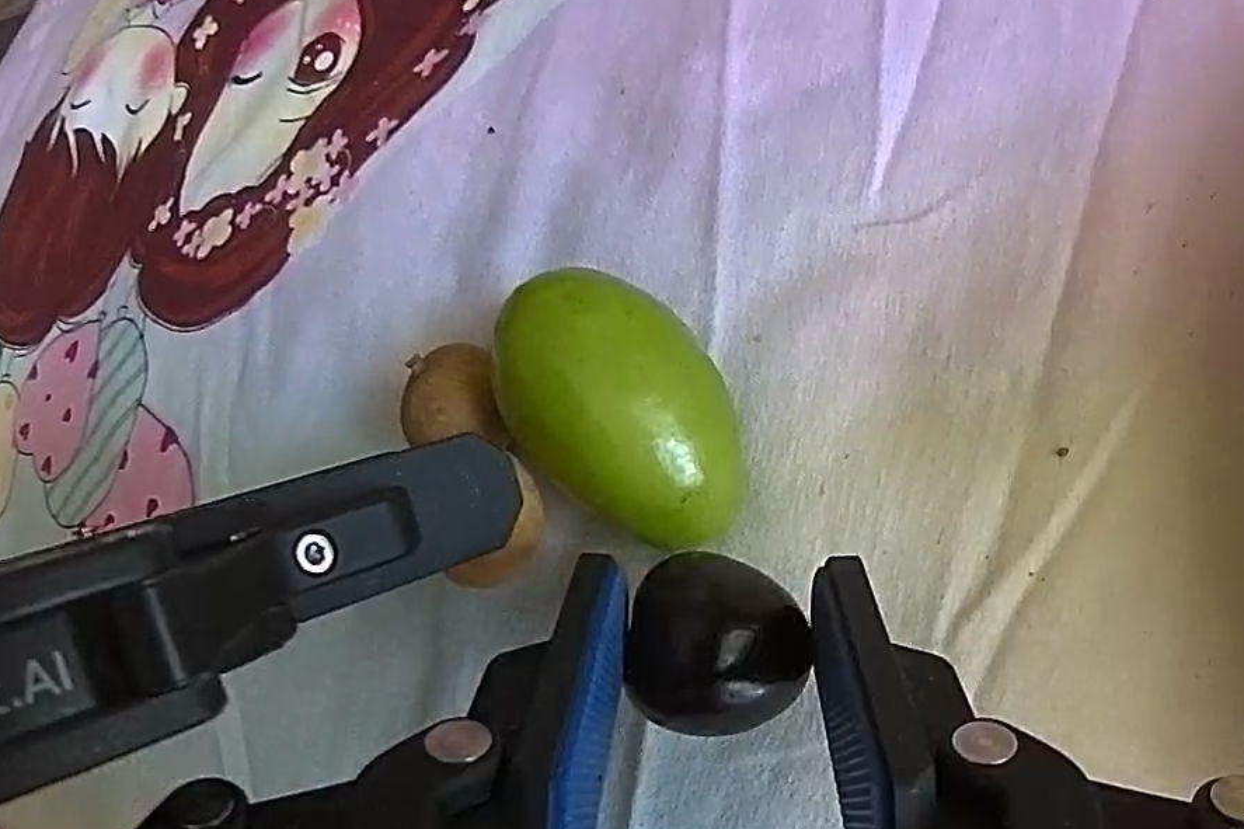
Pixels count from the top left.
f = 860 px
Hey, how wide's the green fruit @ (610, 399)? I'd put it at 34 mm.
Sanity check: how long is the green fruit @ (610, 399) really? 52 mm end to end.
Looking at this photo, what's the depth of the pink cartoon-print cloth? 154 mm, roughly.
